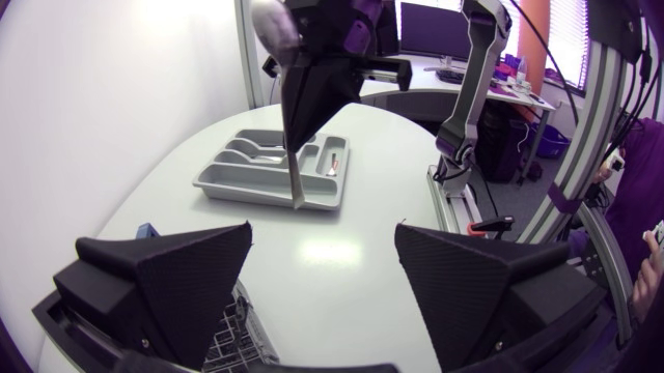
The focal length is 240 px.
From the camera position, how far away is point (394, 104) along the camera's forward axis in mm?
2297

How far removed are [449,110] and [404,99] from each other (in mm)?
520

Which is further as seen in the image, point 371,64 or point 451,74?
point 451,74

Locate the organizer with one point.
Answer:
(220, 181)

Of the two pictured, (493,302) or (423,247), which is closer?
(493,302)

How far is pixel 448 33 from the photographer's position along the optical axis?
135.0 cm

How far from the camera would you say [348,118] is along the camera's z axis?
2.869 feet

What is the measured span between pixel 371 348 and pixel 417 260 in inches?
11.45

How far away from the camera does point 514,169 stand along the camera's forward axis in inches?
56.11

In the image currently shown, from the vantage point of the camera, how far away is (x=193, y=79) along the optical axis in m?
0.880

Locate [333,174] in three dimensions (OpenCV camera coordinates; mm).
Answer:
(28, 15, 595)

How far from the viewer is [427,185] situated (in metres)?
0.543

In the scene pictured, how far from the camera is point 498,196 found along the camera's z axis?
1411 millimetres

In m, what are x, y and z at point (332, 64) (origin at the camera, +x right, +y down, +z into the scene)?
(0.009, -0.091, 0.190)

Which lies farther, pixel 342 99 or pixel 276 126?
pixel 276 126

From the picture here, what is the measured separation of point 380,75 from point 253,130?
23.59 inches

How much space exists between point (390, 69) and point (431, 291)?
16.5 centimetres

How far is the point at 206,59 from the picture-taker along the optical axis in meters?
0.942
